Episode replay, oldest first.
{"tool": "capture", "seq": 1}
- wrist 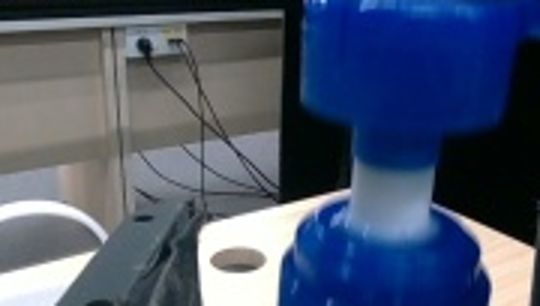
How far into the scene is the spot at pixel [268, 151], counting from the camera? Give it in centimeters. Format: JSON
{"answer_cm": 223.2}

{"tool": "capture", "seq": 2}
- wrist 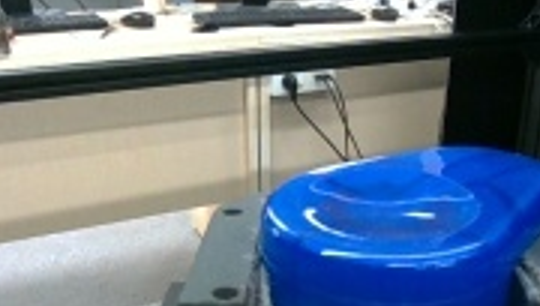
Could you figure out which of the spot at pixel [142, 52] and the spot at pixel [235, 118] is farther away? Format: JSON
{"answer": "spot at pixel [235, 118]"}

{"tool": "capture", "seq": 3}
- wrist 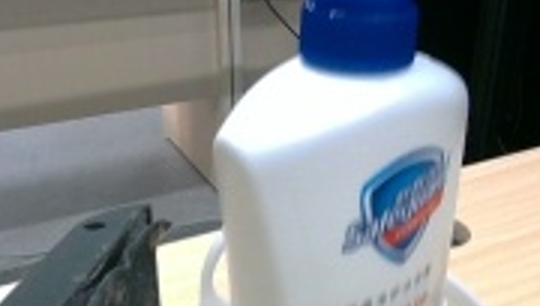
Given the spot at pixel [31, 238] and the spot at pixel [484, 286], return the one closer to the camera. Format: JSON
{"answer": "spot at pixel [484, 286]"}

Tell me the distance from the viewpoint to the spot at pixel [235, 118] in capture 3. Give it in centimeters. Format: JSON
{"answer_cm": 19.7}

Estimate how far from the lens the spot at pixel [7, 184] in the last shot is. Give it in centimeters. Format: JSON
{"answer_cm": 206.2}

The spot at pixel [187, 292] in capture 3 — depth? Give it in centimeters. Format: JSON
{"answer_cm": 45.4}

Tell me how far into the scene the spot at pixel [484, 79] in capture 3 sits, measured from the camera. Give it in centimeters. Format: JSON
{"answer_cm": 147.9}

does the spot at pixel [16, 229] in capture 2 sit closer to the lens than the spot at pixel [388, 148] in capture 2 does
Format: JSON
{"answer": true}

